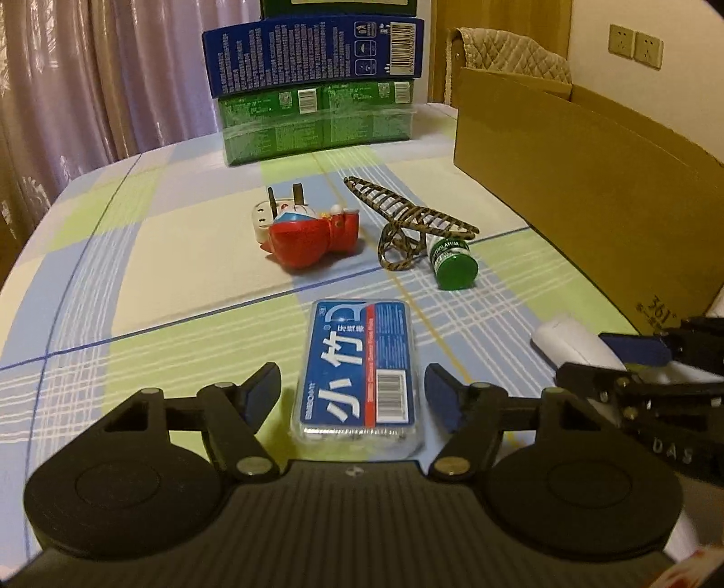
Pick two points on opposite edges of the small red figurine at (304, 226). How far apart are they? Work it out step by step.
Physical span ≈ 6.4 cm
Edges: (272, 222), (358, 235)
Apparent span = √((358 - 272)² + (235 - 222)²) = 87 px
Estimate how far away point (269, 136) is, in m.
0.391
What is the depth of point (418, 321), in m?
0.213
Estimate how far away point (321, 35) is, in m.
0.322
